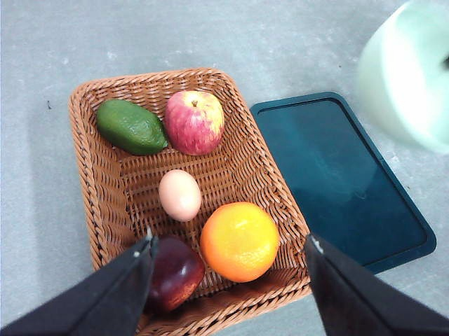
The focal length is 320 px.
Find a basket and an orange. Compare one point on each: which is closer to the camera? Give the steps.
Basket: at (239, 171), depth ~ 38.8 cm
Orange: at (239, 241), depth ~ 29.3 cm
Depths: 29.3 < 38.8
Closer to the camera: orange
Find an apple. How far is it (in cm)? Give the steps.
Location: (193, 122)
Edges: (193, 91), (193, 155)
Size in the image = 155 - 91 = 64 px
Real size ~ 7.5 cm
Depth = focal length * real size / size in the image = 320 * 7.5 / 64 = 37.5 cm
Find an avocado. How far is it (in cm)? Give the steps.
Location: (133, 129)
Edges: (122, 148), (142, 107)
Size in the image = sqrt((142 - 122)**2 + (148 - 107)**2) = 46 px
Real size ~ 5.3 cm
Depth = focal length * real size / size in the image = 320 * 5.3 / 46 = 36.9 cm
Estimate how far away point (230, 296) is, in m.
0.299
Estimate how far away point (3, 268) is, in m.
0.315
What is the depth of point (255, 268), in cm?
29.2
